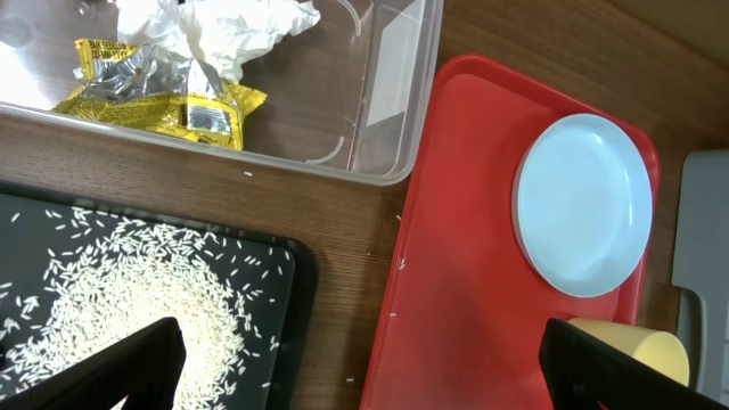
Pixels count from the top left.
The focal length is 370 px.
Question: Estimate the distance between the camera and the spot at (224, 300).
[a] 79 mm
[b] 274 mm
[c] 42 mm
[d] 147 mm
Answer: b

Question: How far from the camera would you say the spot at (153, 32) is?
[a] 333 mm
[b] 216 mm
[c] 140 mm
Answer: b

Question: What's the range from the camera to the spot at (513, 56)?
[a] 368 mm
[b] 1701 mm
[c] 791 mm
Answer: a

Question: Is the spot at (187, 39) nearer the camera than the spot at (293, 41), or is it the reverse?
[a] the spot at (293, 41)
[b] the spot at (187, 39)
Answer: b

Question: What is the distance between the camera and the spot at (660, 344)?
[a] 310 mm
[b] 187 mm
Answer: a

Question: What's the distance to the spot at (517, 119) from the camera position?
[a] 367 mm
[b] 99 mm
[c] 52 mm
[d] 191 mm
Answer: a

Question: how far is the spot at (513, 56) from the spot at (153, 32) in real life
[a] 621 mm
[b] 162 mm
[c] 1216 mm
[d] 317 mm
Answer: d

